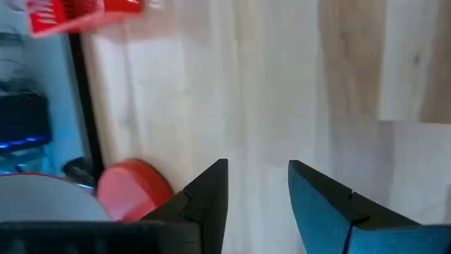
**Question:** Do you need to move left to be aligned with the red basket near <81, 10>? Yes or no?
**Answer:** Yes

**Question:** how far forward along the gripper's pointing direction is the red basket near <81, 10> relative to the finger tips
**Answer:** Approx. 26.0cm

